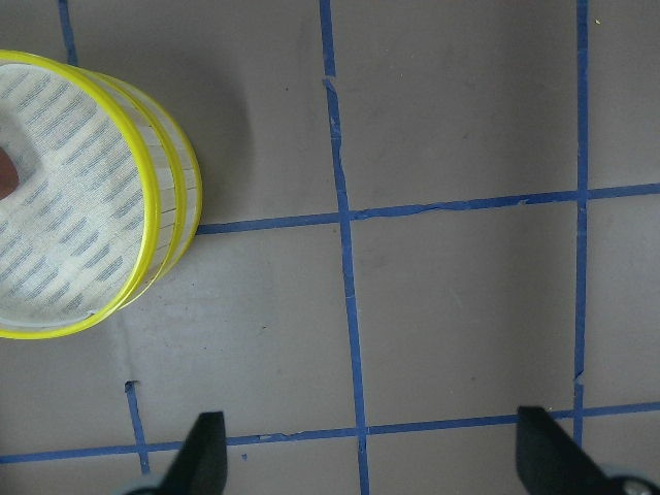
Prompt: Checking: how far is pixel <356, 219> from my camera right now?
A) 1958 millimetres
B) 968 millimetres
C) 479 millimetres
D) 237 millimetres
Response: C)

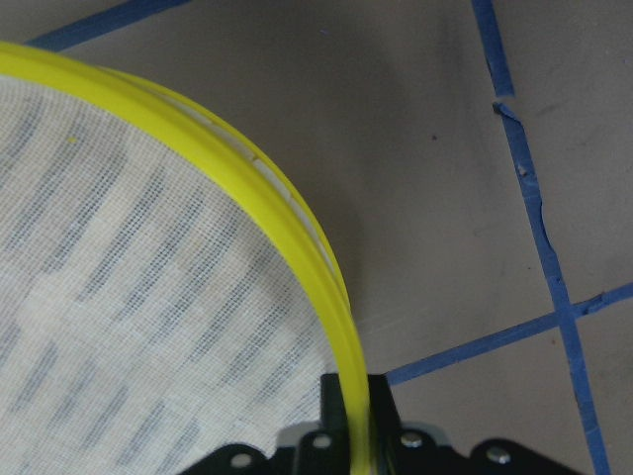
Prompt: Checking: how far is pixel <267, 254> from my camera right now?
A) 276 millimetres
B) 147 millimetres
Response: B)

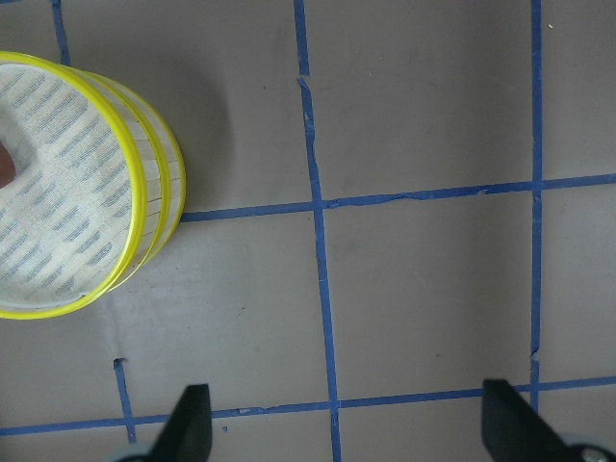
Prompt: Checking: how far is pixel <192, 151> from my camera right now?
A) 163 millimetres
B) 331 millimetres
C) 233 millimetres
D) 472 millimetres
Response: D)

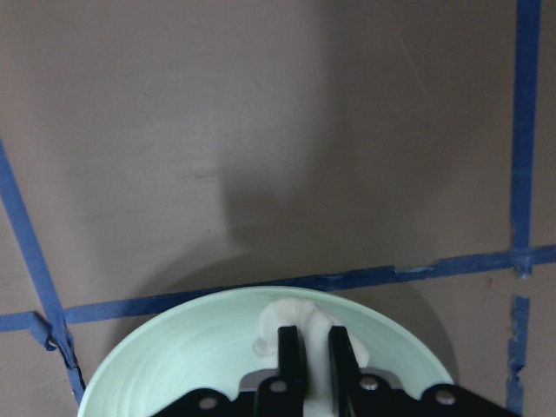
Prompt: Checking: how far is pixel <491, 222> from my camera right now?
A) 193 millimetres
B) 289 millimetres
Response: A)

